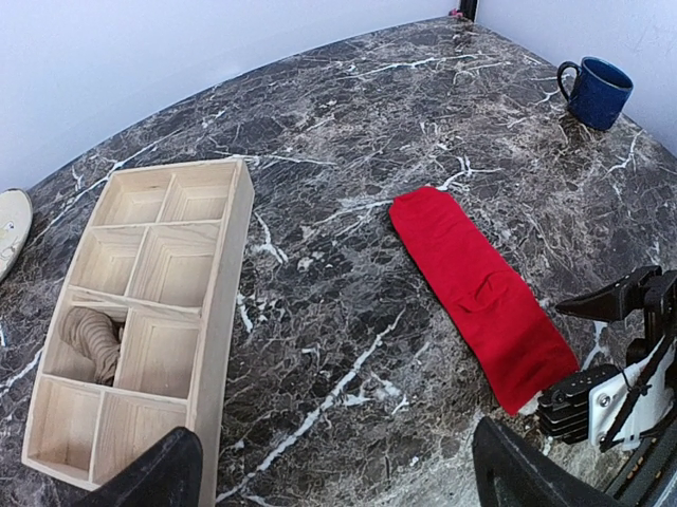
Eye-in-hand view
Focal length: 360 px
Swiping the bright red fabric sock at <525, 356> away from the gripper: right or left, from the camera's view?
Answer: right
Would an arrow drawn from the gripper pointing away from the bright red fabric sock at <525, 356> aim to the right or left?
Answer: left
